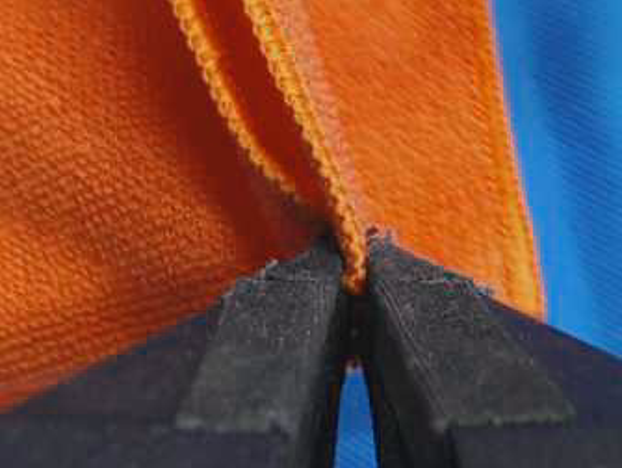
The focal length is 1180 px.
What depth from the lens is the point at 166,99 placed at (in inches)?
7.13

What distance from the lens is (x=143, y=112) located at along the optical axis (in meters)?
0.181

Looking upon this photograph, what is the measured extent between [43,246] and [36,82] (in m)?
0.025

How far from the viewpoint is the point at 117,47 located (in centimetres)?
18.4

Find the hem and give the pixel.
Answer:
[301,110]

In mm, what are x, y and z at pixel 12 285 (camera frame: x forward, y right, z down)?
(180, -46, 8)

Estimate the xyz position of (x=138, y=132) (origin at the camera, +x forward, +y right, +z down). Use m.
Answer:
(0.180, -0.026, -0.015)

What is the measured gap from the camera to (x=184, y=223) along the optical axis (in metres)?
0.178

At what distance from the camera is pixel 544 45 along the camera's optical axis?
0.232 metres

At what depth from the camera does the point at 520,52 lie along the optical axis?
9.10 inches

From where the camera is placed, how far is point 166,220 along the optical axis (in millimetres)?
178

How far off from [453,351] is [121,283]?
0.088m

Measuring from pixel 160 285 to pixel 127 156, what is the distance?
20 mm

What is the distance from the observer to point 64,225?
180 mm
